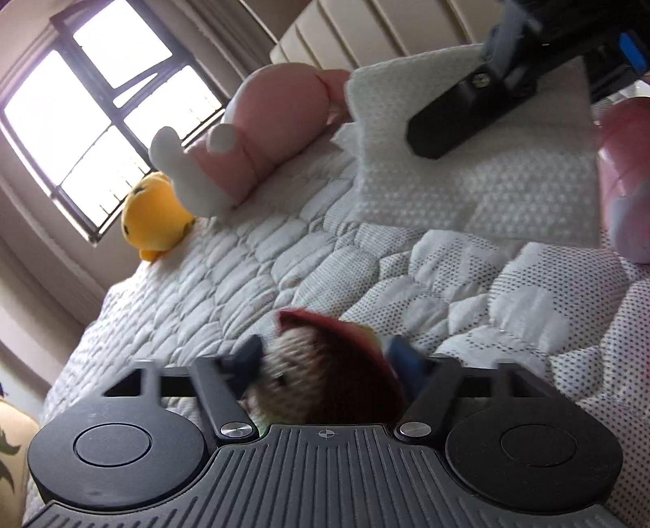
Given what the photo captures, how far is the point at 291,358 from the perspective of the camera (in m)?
0.112

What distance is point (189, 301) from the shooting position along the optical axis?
1.183ft

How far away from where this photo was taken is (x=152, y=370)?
0.081 m

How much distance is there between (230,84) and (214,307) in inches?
71.98

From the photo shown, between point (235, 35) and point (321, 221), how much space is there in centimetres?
183.5

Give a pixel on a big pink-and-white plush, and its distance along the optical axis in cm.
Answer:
[267,126], 50.0 cm

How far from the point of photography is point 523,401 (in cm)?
6.3

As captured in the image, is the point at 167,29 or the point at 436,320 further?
the point at 167,29

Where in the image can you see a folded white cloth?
(466, 195)

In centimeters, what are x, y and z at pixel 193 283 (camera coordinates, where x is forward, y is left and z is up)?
(40.0, 18.9, -2.4)

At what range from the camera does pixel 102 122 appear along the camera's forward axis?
1390mm

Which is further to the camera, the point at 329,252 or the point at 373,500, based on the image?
the point at 329,252

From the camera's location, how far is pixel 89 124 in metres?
1.355

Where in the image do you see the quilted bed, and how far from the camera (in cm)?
(243, 284), 29.4 cm

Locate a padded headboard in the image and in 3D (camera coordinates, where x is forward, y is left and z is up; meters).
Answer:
[386,29], at (0.479, -0.125, 0.497)

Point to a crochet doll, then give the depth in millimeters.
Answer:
(325, 365), 108 millimeters

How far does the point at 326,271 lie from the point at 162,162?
436 millimetres

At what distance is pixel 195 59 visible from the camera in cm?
149.1

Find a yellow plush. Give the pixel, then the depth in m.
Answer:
[154, 215], 0.666 m

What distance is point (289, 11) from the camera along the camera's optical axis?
860 mm

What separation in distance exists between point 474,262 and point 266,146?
18.49 inches

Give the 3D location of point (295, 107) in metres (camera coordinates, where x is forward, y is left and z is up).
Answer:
(0.498, 0.057, 0.292)

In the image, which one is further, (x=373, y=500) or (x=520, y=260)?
(x=520, y=260)
